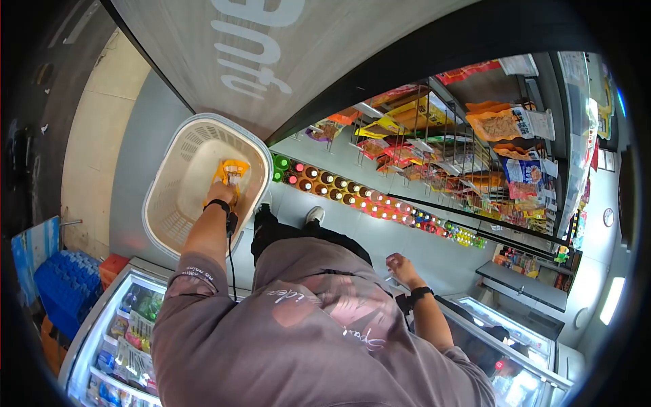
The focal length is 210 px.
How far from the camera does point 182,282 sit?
0.733ft

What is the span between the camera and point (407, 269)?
54.9 cm

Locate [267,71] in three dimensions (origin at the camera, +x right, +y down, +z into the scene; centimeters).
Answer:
(-6.1, -15.5, 21.4)

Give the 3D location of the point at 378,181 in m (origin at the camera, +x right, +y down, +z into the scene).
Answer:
(0.428, -0.121, 1.446)

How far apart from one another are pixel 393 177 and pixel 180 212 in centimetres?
137.7

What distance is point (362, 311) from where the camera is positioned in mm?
286

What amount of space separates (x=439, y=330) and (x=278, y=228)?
0.707 m

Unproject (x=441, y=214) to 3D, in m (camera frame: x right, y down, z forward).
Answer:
(1.288, 0.161, 1.893)

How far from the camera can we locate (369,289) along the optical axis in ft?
1.148

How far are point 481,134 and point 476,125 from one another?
0.173ft

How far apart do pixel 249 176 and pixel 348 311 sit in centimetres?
61.9

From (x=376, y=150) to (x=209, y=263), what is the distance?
1219mm

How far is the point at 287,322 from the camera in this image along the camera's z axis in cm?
20.3

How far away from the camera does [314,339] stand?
0.190 metres

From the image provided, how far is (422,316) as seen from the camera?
0.419 meters

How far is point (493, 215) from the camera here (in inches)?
55.26

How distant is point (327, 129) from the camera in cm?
109.5
